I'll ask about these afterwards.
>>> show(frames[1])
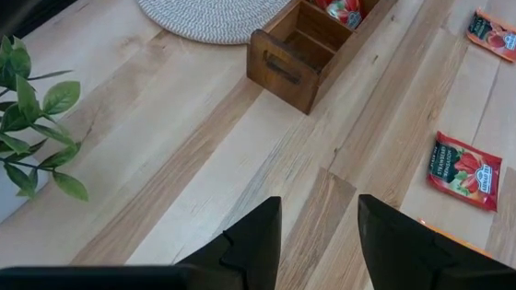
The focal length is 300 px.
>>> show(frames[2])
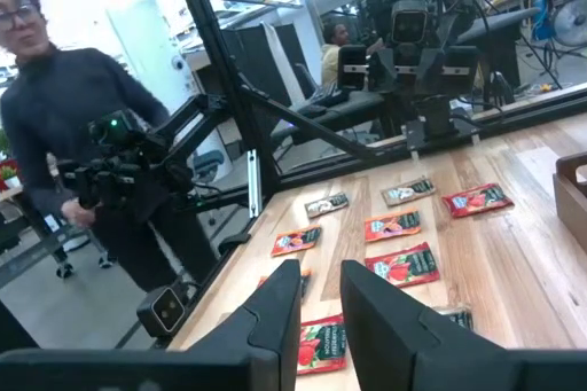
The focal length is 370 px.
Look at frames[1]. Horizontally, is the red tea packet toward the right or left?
Right.
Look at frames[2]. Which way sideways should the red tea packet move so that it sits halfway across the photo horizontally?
Left.
